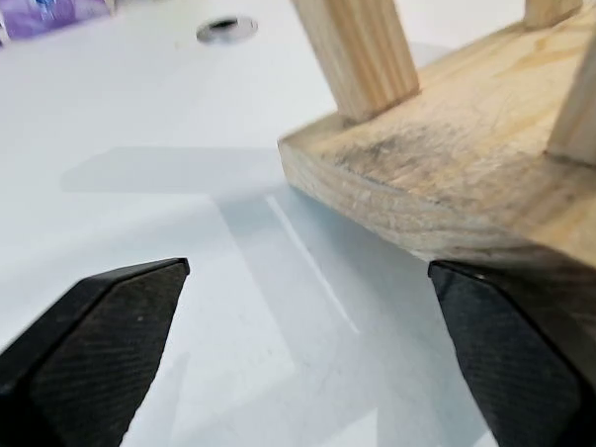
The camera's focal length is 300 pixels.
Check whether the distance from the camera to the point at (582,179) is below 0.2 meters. Yes
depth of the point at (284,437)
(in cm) It's roughly 9.5 centimeters from the lens.
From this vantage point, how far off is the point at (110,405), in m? 0.060 meters, roughly.
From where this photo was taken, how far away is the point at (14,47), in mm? About 364 millimeters from the camera.
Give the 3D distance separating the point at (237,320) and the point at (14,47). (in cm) Straight line: 45.8 centimeters.
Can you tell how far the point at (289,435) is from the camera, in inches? The camera is 3.8 inches from the point at (289,435).
